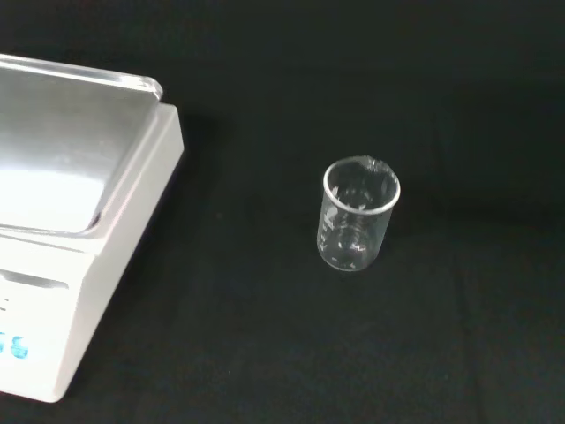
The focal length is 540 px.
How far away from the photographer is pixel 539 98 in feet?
1.825

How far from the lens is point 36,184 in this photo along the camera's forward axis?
1.235 feet

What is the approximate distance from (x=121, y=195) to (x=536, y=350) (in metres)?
0.311

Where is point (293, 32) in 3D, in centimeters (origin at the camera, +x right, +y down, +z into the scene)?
(1.0, -20.4, 61.1)

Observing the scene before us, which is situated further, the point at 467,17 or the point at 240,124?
the point at 467,17

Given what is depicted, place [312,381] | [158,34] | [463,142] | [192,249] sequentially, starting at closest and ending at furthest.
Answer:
[312,381], [192,249], [463,142], [158,34]

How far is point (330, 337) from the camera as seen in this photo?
1.245 ft

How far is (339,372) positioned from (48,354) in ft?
0.613

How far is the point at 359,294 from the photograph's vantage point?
1.320 ft

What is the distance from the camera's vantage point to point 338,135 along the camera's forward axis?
0.510 meters

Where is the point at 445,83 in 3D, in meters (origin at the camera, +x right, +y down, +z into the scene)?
(0.167, -0.135, 0.565)

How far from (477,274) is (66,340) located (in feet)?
0.975

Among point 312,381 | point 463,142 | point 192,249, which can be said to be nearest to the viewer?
point 312,381

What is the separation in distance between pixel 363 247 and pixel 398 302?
4.9 centimetres

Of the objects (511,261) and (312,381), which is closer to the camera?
(312,381)

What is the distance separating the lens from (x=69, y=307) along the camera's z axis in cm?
34.3

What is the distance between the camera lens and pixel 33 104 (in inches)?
16.75

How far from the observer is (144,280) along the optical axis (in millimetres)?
402

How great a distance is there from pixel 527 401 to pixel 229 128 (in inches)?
13.01

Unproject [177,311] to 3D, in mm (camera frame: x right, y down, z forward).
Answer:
(-77, 71, 388)

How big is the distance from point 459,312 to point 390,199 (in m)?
0.103

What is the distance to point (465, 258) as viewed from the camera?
427 mm

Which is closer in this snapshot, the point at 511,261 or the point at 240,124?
the point at 511,261
